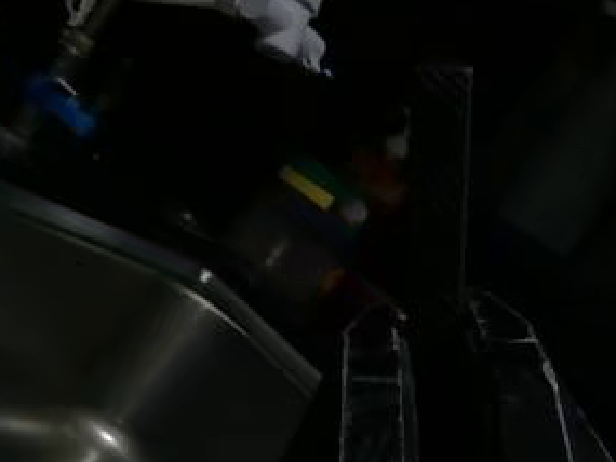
| the spot at pixel 212,324 depth beyond the spot at pixel 513,357 | 31 in |
| deeper object, the spot at pixel 202,247 vs the spot at pixel 91,14 | the spot at pixel 202,247 |
| real distance the spot at pixel 310,11 to the spot at pixel 212,324 | 14 in |
